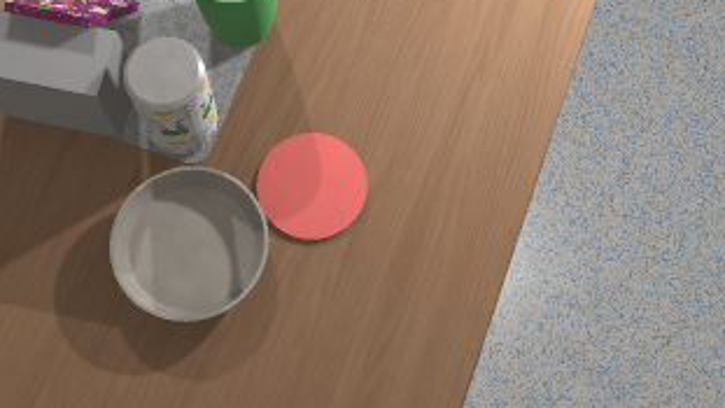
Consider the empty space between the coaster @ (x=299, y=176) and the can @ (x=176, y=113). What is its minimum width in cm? 5.2
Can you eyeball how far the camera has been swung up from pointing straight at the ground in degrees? 15
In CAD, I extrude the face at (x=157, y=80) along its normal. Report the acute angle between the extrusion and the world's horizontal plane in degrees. 90
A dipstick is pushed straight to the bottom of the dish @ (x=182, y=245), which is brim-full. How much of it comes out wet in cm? 2.1
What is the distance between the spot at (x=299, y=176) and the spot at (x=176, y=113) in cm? 14.7
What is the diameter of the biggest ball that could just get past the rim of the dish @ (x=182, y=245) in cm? 13.0
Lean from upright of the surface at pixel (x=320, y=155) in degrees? 90
